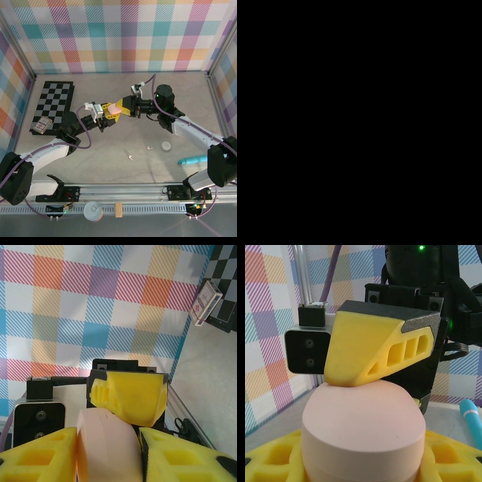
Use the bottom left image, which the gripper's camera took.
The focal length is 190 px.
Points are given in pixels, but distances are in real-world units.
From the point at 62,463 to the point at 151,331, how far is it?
0.659m

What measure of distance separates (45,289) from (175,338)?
1.564 ft

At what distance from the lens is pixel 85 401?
0.614 ft

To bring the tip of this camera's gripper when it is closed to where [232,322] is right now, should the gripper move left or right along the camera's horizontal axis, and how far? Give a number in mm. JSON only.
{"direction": "right", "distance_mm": 229}

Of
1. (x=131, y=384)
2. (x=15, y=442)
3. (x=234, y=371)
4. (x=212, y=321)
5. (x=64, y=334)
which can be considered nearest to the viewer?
(x=131, y=384)

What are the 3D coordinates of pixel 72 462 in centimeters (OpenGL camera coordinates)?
(-2.1, -4.5, -8.7)

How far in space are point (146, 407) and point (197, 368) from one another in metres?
0.511

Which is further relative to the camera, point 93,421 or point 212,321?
point 212,321

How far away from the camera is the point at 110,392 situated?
0.359 ft

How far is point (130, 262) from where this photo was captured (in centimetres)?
60.3

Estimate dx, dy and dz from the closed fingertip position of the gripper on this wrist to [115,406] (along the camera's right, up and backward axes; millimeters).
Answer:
(3, 13, -9)

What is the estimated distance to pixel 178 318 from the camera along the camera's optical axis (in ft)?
2.258

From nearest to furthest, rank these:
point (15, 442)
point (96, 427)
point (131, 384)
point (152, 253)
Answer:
point (96, 427)
point (131, 384)
point (15, 442)
point (152, 253)

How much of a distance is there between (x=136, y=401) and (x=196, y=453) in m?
0.038

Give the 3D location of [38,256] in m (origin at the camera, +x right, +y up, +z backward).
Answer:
(-0.242, 0.325, -0.568)

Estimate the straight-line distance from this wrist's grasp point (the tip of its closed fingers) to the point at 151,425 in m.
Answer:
0.022

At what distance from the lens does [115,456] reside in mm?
77

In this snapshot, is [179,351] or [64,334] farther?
[179,351]

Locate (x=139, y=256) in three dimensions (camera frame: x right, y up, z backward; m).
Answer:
(0.064, 0.331, -0.600)

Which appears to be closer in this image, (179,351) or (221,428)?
(221,428)

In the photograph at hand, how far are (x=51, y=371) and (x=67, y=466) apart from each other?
67.7cm

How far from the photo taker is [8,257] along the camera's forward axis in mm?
560

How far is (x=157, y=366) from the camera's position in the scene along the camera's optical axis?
0.749 m

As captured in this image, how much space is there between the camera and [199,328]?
0.582 metres

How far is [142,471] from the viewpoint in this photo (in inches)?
3.09

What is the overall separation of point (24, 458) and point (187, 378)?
0.595 meters

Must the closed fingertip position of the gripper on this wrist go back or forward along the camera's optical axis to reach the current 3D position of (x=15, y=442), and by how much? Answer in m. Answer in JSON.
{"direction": "forward", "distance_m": 0.053}
